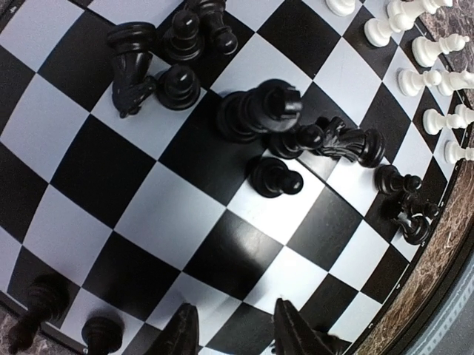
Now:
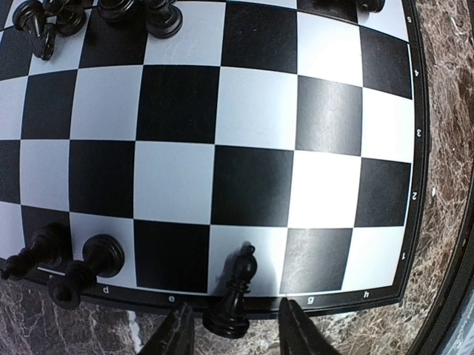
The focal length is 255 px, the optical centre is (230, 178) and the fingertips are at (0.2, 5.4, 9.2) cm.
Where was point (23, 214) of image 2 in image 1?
[20, 254]
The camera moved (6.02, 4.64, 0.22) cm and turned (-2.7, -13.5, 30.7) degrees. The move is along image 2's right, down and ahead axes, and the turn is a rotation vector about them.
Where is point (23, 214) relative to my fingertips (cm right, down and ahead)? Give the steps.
Match in image 1: (20, 254)
Lens distortion: too large to triangulate
Estimated depth ≈ 9.5 cm
Right of the camera ≈ -10.2 cm
Down from the camera ≈ 1.8 cm
Offset = (right, down, depth) - fingertips = (-10.2, 1.8, 9.5) - (0.2, 5.4, 9.2) = (-10.4, -3.6, 0.3) cm
If I closed now, would that point be between the fingertips? no
